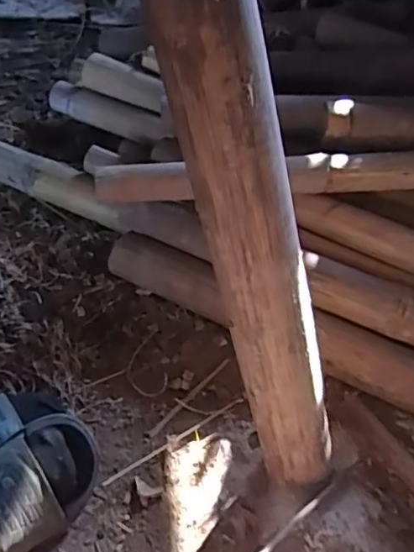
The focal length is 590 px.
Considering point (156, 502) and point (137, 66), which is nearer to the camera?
point (156, 502)

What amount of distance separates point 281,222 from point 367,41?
82.2 cm

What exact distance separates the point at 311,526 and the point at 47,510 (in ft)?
0.923

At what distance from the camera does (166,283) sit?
856mm

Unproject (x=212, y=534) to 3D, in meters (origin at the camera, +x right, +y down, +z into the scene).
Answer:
(0.006, 0.284, 0.653)

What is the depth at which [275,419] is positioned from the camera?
23.58 inches

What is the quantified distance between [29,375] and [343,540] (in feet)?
1.430

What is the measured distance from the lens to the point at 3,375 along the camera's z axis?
78.6 cm

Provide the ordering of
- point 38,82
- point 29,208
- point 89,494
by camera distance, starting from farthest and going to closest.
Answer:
point 38,82, point 29,208, point 89,494

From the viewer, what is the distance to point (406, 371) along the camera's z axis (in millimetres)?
777

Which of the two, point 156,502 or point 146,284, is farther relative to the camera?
point 146,284

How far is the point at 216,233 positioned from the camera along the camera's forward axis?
0.477 m

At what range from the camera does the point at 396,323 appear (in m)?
0.788

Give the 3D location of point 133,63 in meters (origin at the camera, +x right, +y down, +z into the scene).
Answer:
(-0.140, -0.402, 1.109)

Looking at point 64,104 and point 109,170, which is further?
point 64,104

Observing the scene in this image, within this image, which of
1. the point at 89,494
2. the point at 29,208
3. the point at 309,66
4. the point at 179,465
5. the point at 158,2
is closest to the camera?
the point at 158,2

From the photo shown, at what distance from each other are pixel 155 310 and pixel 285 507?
1.143 feet

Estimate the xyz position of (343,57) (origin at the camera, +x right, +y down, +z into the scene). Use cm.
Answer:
(26.0, -41.8, 114.7)

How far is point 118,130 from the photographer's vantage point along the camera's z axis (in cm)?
107.9

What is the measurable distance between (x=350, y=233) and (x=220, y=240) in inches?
17.23

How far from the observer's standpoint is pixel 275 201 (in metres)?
0.463

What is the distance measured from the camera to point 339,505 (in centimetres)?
67.7

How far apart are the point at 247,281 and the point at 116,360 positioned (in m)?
0.372
